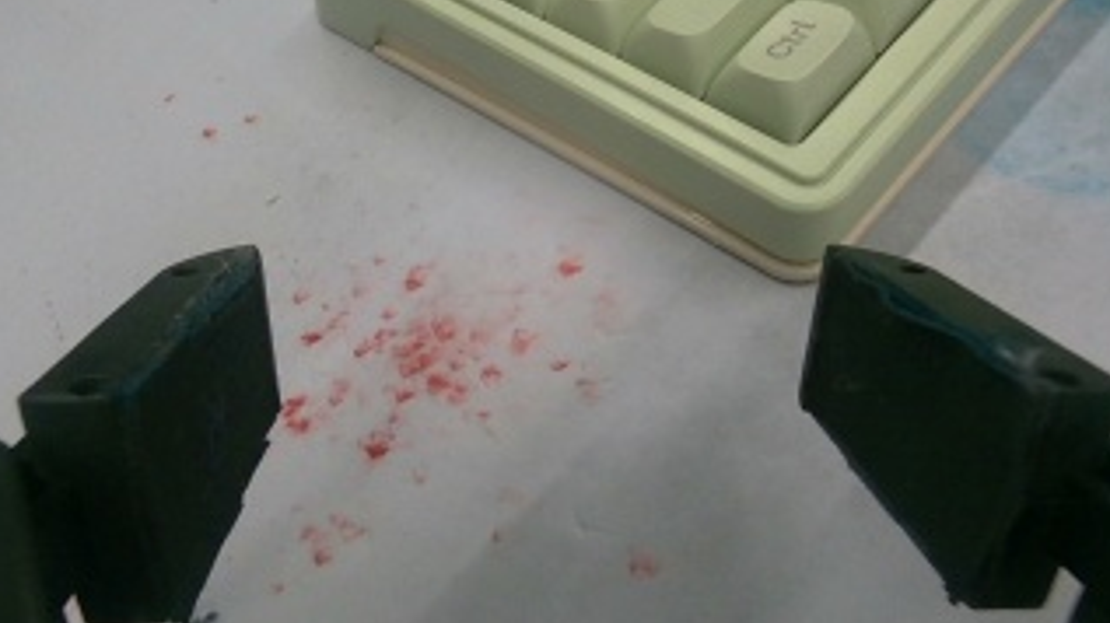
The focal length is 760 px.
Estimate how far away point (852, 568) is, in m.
0.110
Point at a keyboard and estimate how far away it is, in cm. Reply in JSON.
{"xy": [744, 64], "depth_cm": 12.2}
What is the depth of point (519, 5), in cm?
14.8
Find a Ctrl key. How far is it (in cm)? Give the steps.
Pixel: (807, 54)
Edge pixels: (747, 122), (844, 13)
Apparent size = √((844 − 747)² + (122 − 13)²) = 146 px
True size ≈ 2.3 cm
Depth = focal length × true size ÷ apparent size = 760 × 2.3 ÷ 146 = 12.0 cm
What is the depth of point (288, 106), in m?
0.194
